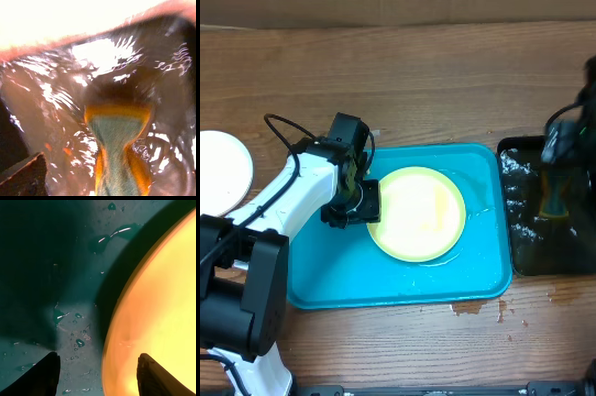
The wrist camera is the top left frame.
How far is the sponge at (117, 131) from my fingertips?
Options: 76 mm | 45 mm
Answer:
45 mm
